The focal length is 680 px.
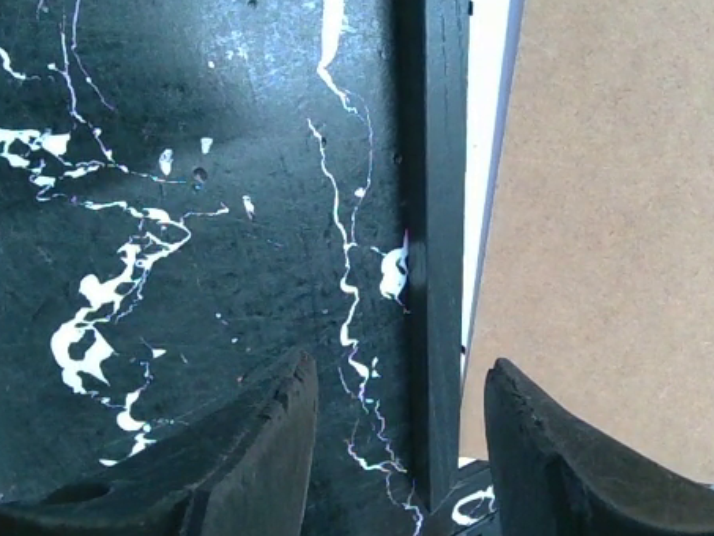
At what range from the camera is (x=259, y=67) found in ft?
0.621

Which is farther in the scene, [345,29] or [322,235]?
[322,235]

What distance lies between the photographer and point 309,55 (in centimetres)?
19.4

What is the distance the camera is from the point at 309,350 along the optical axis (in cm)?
25.0

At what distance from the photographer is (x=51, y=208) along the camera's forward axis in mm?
186

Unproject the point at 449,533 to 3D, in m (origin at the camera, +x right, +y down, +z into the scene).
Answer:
(0.050, 0.143, 0.361)

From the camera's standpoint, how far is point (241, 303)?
227 millimetres

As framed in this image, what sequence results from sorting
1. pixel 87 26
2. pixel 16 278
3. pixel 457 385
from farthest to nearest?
pixel 457 385 → pixel 16 278 → pixel 87 26

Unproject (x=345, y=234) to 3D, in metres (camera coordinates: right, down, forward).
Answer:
(-0.003, -0.011, 0.230)

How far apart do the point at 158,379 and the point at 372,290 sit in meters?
0.079

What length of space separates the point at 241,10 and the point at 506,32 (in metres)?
0.084

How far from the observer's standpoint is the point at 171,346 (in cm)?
22.4

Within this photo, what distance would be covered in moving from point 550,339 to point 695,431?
0.249ft

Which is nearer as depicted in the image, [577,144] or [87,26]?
[87,26]

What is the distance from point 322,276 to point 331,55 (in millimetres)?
75

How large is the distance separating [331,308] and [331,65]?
86 millimetres

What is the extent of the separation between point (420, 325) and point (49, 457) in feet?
0.444

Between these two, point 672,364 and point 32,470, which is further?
point 672,364

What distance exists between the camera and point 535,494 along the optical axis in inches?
3.40

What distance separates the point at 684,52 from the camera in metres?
0.197

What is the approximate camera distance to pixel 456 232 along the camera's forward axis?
0.246 m

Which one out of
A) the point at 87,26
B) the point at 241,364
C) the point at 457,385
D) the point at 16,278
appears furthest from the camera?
the point at 457,385

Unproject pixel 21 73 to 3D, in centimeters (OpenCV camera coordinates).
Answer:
(-7.9, -4.6, 16.7)
